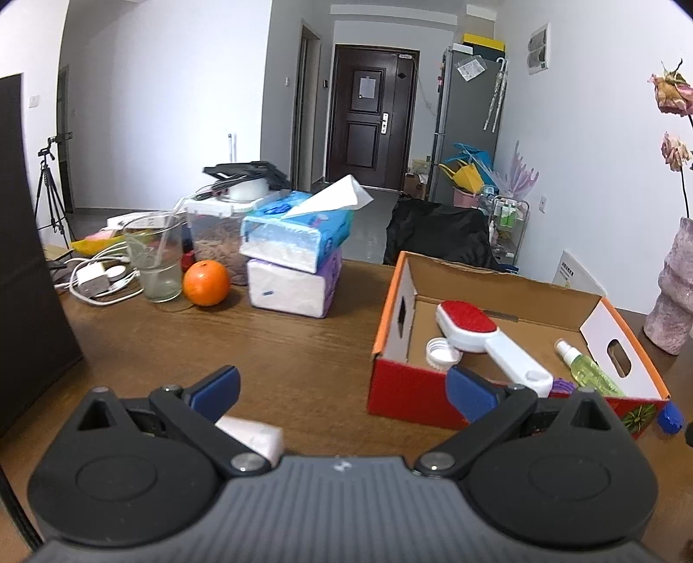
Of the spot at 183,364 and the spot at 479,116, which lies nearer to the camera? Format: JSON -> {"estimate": "spot at 183,364"}
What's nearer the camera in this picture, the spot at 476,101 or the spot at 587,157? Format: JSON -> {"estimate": "spot at 587,157"}
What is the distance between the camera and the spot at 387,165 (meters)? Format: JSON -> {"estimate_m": 4.44}
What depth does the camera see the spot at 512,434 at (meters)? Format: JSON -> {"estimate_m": 0.07}
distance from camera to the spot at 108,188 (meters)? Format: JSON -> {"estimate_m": 2.81}
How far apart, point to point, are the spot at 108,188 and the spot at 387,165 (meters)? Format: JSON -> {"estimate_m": 3.73}
